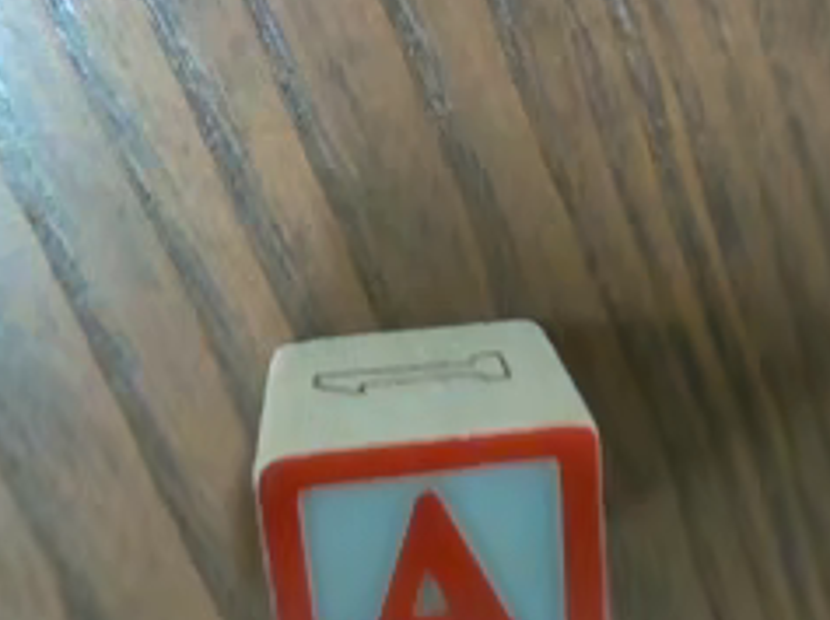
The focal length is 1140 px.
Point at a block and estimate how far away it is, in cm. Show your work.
Position in the image: (432, 502)
Endpoints: (267, 550), (601, 508)
Size in the image = sqrt((601 - 267)^2 + (550 - 508)^2) = 337 px
Physical size: about 2.9 cm
Distance from the camera = focal length * physical size / size in the image = 1140 * 2.9 / 337 = 9.8 cm
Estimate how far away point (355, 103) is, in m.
0.117
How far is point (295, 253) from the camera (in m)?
0.120
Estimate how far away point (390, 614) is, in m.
0.101
